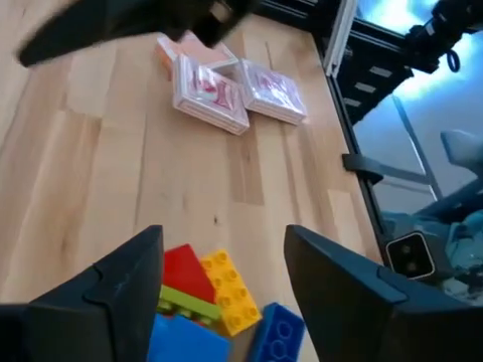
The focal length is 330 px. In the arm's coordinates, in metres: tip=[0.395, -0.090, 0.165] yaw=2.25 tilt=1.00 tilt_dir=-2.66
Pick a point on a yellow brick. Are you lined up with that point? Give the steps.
Yellow brick: at (240, 315)
Going straight down, the gripper lands at: (145, 338)
Gap right in the picture ≈ 0.071 m
Gap up in the picture ≈ 0.017 m
Picture right, in the arm's axes = (cos(yaw), sin(yaw)) = (cos(2.25), sin(2.25)) = (-0.628, 0.778)
Picture up, in the arm's axes = (-sin(yaw), cos(yaw)) = (-0.778, -0.628)
Move = gap right × picture right + gap up × picture up = 0.071 × (-0.628, 0.778) + 0.017 × (-0.778, -0.628) = (-0.058, 0.045) m
Goal = tip + move = (0.395, -0.090) + (-0.058, 0.045) = (0.337, -0.045) m
Length of the move = √((-0.058)² + 0.045²) = 0.073 m
Lined up (within 0.02 m)? 0.073 ≥ 0.02, so no
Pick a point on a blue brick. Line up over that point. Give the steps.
Blue brick: at (281, 328)
Going straight down, the gripper lands at: (145, 338)
Gap right in the picture ≈ 0.108 m
Gap up in the picture ≈ 0.012 m
Picture right, in the arm's axes = (cos(yaw), sin(yaw)) = (cos(2.25), sin(2.25)) = (-0.628, 0.778)
Picture up, in the arm's axes = (-sin(yaw), cos(yaw)) = (-0.778, -0.628)
Move = gap right × picture right + gap up × picture up = 0.108 × (-0.628, 0.778) + 0.012 × (-0.778, -0.628) = (-0.077, 0.076) m
Goal = tip + move = (0.395, -0.090) + (-0.077, 0.076) = (0.318, -0.014) m
Length of the move = √((-0.077)² + 0.076²) = 0.108 m
Lined up before the move (within 0.02 m)? 0.108 ≥ 0.02, so no
